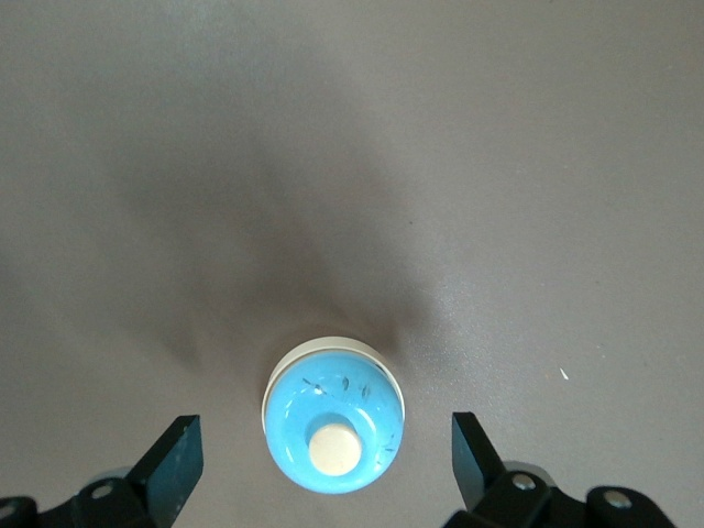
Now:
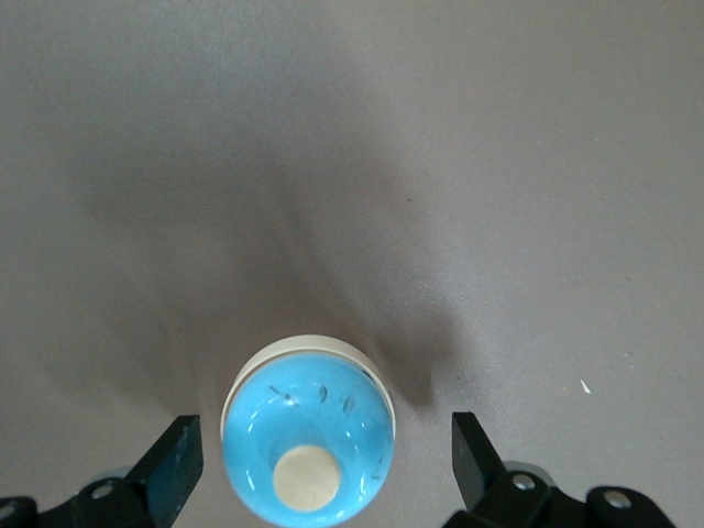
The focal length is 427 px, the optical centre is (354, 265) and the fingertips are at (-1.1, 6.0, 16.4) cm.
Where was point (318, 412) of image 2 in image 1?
[342, 398]
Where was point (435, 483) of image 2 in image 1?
[439, 458]
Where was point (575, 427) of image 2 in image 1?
[557, 408]
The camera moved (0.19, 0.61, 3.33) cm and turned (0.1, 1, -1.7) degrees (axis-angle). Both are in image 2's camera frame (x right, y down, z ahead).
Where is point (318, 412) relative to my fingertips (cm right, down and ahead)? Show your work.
Match in image 1: (342, 398)
Lens distortion: small
With the camera's turn undone = (342, 398) rotated by (-0.1, -1, 1.7) degrees = (331, 398)
Parallax in y = 398 - 412 = -14 px
Pixels from centre = 398 - 265 = 133 px
Depth = (focal length * move down - pixels from centre * move ahead) / parallax = (427 * 0.61 - 133 * 3.33) / (-14) = (260.47 - 442.89) / (-14) = -182.42 / (-14) = 13.0 cm
Right of the camera = (x - centre x) * depth / focal length = (318 - 354) * 13.0 / 427 = -1.1 cm
Down from the camera = (y - centre y) * depth / focal length = (412 - 265) * 13.0 / 427 = 4.5 cm
Offset = (right, down, depth) - fingertips = (-1.1, 4.5, 13.0) - (-1.1, 6.0, 16.4) = (0.0, -1.5, -3.4) cm
Is that point where the fingertips would close? no
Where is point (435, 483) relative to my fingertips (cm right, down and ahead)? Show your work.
Match in image 1: (439, 458)
Lens distortion: small
With the camera's turn undone = (439, 458) rotated by (-0.1, -1, 1.7) degrees = (426, 461)
Parallax in y = 461 - 483 = -22 px
Pixels from centre = 461 - 265 = 196 px
Depth = (focal length * move down - pixels from centre * move ahead) / parallax = (427 * 0.61 - 196 * 3.33) / (-22) = (260.47 - 652.68) / (-22) = -392.21 / (-22) = 17.8 cm
Right of the camera = (x - centre x) * depth / focal length = (435 - 354) * 17.8 / 427 = 3.4 cm
Down from the camera = (y - centre y) * depth / focal length = (483 - 265) * 17.8 / 427 = 9.1 cm
Offset = (right, down, depth) - fingertips = (3.4, 9.1, 17.8) - (-1.1, 6.0, 16.4) = (4.5, 3.1, 1.4) cm
Is that point where the fingertips would close? no
